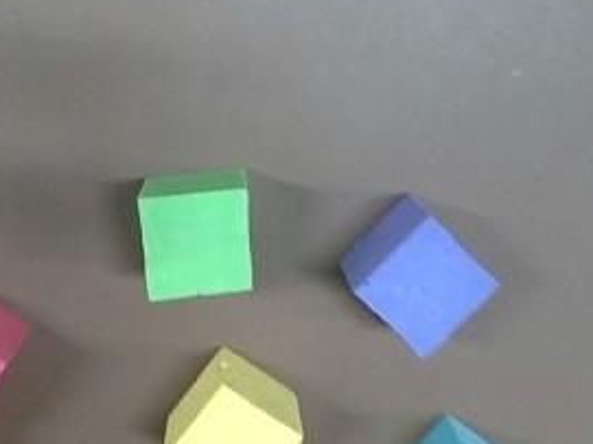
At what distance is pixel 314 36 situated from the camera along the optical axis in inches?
19.54

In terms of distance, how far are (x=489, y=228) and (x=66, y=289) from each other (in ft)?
0.87

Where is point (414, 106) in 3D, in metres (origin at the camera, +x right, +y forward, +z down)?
(0.070, 0.511, -0.070)

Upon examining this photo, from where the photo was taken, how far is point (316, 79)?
1.651ft

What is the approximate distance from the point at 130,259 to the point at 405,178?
177 mm

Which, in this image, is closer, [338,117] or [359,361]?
[338,117]

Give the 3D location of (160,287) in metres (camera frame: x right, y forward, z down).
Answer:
(-0.076, 0.468, 0.036)

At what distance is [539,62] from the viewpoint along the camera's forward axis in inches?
20.04

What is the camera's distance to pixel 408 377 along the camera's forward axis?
21.93 inches

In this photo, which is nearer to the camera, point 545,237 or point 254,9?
point 254,9

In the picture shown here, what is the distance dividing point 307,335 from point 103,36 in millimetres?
225

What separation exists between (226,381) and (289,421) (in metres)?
0.05

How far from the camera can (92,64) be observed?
49.2 cm

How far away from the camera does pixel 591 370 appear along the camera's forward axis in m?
0.56

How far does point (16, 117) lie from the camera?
497 millimetres

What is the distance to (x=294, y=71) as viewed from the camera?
501mm

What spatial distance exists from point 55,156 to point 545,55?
0.982 ft

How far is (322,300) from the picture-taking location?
540 mm

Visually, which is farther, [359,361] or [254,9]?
[359,361]

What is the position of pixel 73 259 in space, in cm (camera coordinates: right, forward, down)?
(-14.0, 52.3, 2.3)

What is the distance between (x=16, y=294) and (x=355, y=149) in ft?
0.76
